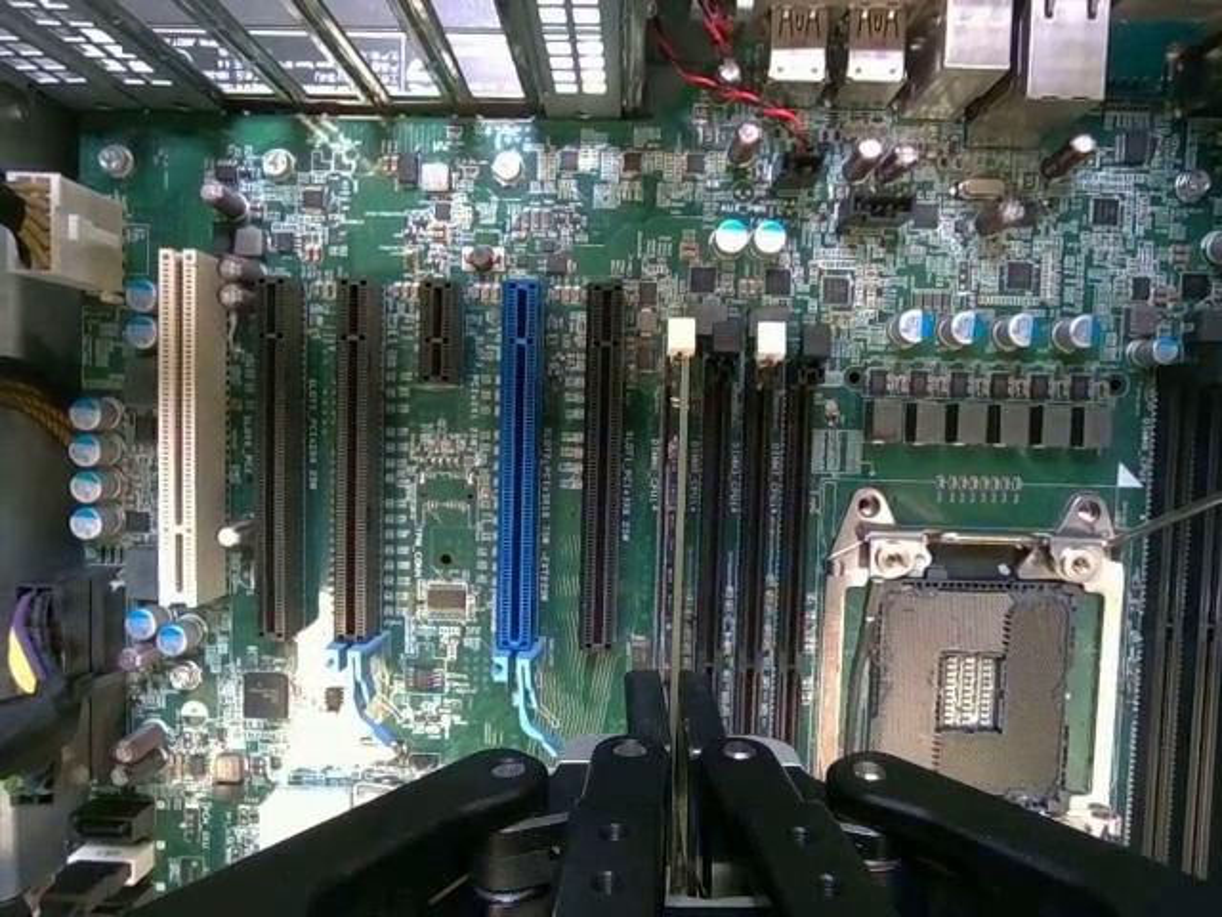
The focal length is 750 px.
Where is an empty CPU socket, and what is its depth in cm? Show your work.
Pixel: (976, 671)
Endpoints: (878, 682), (1061, 692)
Span in pixels = √((1061 − 878)² + (692 − 682)²) = 183 px
True span ≈ 4.7 cm
Distance from the camera = focal length × true span / span in pixels = 750 × 4.7 / 183 = 19.3 cm
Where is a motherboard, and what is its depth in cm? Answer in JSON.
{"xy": [457, 575], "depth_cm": 19.4}
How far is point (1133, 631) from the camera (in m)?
0.19
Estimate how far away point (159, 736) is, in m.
0.20
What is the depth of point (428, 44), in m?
0.16
